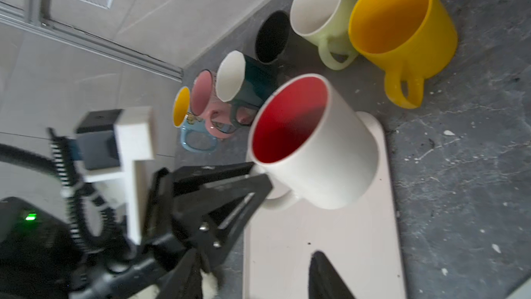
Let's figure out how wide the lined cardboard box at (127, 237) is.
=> Not in this picture
